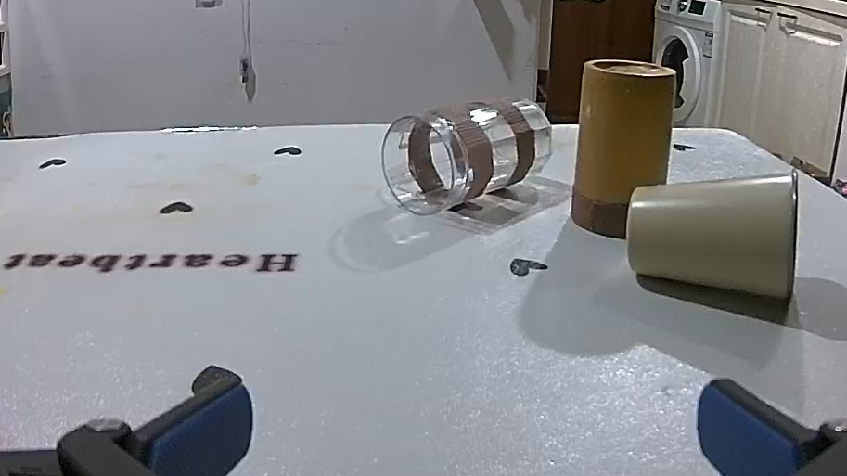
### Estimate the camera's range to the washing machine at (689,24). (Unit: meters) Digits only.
2.845

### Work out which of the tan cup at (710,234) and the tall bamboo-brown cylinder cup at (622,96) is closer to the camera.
tan cup

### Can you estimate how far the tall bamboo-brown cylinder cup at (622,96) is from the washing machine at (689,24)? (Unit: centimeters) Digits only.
262.8

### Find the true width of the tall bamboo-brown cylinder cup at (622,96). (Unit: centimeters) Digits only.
6.5

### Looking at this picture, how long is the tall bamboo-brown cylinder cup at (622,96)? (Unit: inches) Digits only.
4.9

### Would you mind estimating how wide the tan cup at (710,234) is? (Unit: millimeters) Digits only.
62

